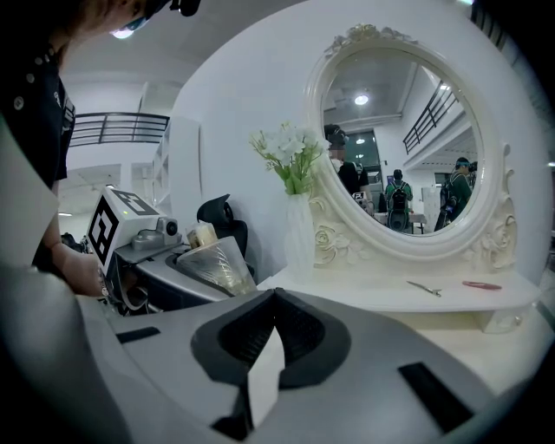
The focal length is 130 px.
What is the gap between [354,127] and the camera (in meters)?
0.28

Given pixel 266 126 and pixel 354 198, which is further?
pixel 266 126

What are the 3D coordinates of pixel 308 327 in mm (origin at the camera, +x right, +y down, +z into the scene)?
(19, 65, 69)

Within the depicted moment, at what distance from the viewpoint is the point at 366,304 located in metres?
0.19

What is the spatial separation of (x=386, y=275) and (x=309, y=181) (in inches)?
11.60

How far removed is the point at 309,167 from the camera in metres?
0.27

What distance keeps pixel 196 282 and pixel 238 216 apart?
24.98 inches

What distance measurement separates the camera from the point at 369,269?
0.28 m

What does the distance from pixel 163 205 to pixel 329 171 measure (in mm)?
1557

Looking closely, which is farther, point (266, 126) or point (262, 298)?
point (266, 126)

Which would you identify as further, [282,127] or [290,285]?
[290,285]

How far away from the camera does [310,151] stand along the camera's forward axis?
253 millimetres

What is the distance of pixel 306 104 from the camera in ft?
0.94

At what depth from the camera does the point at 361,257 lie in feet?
0.97

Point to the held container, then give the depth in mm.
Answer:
(214, 263), 108 mm

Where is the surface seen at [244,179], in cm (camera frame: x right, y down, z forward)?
(-16.5, -22.8, 62.8)

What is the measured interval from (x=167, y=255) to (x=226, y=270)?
6.9 cm

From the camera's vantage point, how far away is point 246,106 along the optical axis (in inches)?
21.25
